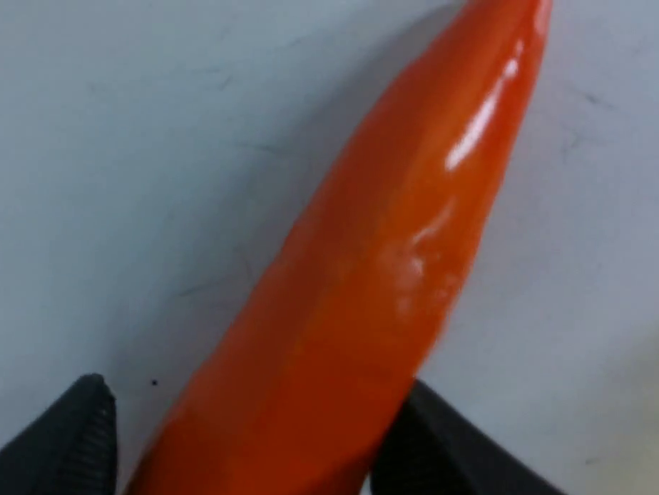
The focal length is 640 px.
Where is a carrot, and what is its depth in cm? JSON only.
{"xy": [360, 271], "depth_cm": 8.6}
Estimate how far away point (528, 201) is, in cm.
10.5
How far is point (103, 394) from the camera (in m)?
0.108
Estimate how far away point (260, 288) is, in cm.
9.7
